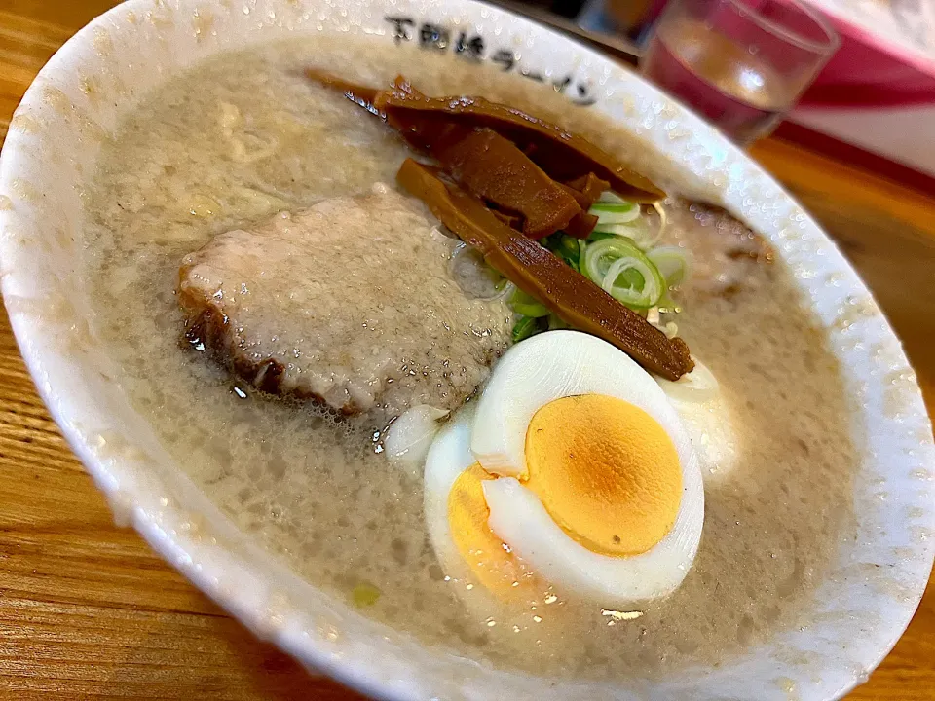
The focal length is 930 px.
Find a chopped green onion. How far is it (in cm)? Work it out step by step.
Position in the image: (624, 272)
Opposite edges: (588, 245), (659, 298)
Apparent span = sqrt((659 - 588)^2 + (298 - 245)^2) = 89 px
Real span ≈ 2.0 cm
Distance from the camera = focal length * real span / apparent span = 930 * 2.0 / 89 = 20.9 cm
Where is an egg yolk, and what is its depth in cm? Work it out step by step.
Position in the image: (604, 472)
Opposite edges: (543, 406), (660, 538)
Apparent span = sqrt((660 - 543)^2 + (538 - 406)^2) = 176 px
Real span ≈ 3.1 cm
Distance from the camera = focal length * real span / apparent span = 930 * 3.1 / 176 = 16.4 cm
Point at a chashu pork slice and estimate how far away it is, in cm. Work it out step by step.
Position in the image: (342, 307)
Opposite edges: (181, 280), (508, 336)
Apparent span = sqrt((508 - 181)^2 + (336 - 280)^2) = 332 px
Real span ≈ 6.1 cm
Distance from the camera = focal length * real span / apparent span = 930 * 6.1 / 332 = 17.1 cm
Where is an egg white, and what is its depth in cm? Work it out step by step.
Position in the image: (522, 506)
Opposite edges: (491, 376), (653, 598)
Apparent span = sqrt((653 - 491)^2 + (598 - 376)^2) = 275 px
Real span ≈ 4.9 cm
Distance from the camera = focal length * real span / apparent span = 930 * 4.9 / 275 = 16.6 cm
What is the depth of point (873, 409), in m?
0.214
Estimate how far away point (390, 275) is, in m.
0.182
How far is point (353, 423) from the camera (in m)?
0.169
